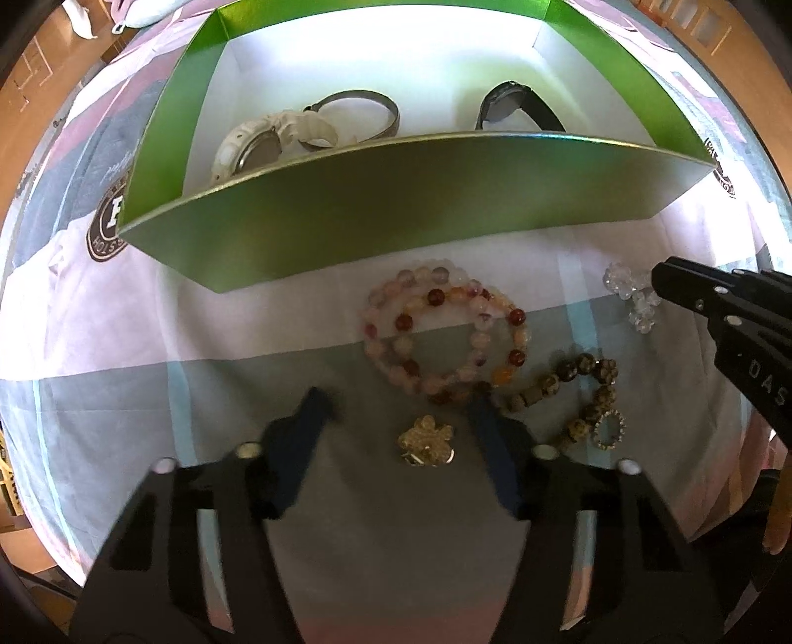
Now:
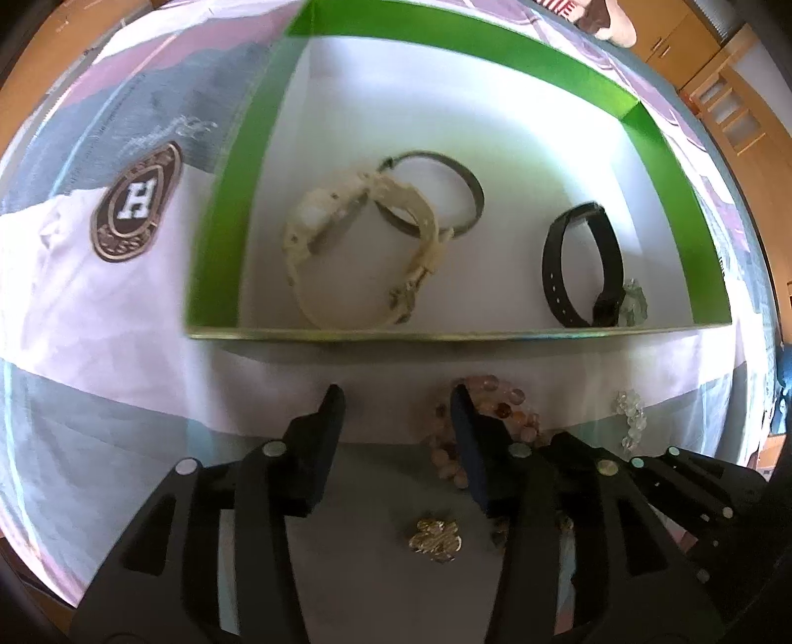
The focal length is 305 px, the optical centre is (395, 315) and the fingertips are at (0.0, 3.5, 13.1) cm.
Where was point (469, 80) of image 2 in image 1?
[379, 27]
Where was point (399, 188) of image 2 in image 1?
[305, 120]
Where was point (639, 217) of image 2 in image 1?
[589, 103]
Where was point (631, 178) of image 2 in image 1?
[570, 70]
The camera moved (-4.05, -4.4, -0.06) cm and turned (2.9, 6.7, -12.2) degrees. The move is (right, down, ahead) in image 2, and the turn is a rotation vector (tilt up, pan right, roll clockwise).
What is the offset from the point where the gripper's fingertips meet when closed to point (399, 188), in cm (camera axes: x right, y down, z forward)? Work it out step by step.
Same point in image 1: (305, 120)
Lens distortion: too large to triangulate
Estimated depth ≈ 11.9 cm
Right of the camera ≈ 0.2 cm
Down from the camera ≈ -5.2 cm
Offset = (right, down, depth) − fingertips = (0.2, -5.2, 11.9) − (0.0, 3.5, 13.1) = (0.2, -8.7, -1.2) cm
Between the fingers? no
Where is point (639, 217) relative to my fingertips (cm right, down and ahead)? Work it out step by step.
Same point in image 1: (589, 103)
Lens distortion: significant, but it mostly cancels in the depth
Without the rotation = (589, 103) rotated by (-2.9, -6.7, 12.2) degrees = (572, 176)
Disparity in x = 572 − 639 = -67 px
Pixels from centre = 572 − 395 = 177 px
Depth = (focal length × move right − pixels from centre × move ahead) / disparity = (305 × (-4.05) − 177 × (-0.06)) / (-67) = (-1235.25 − (-10.62)) / (-67) = -1224.63 / (-67) = 18.3 cm
Right of the camera ≈ 20.3 cm
Down from the camera ≈ -8.2 cm
Offset = (right, down, depth) − fingertips = (20.3, -8.2, 18.3) − (0.0, 3.5, 13.1) = (20.3, -11.7, 5.2) cm
Between the fingers? no
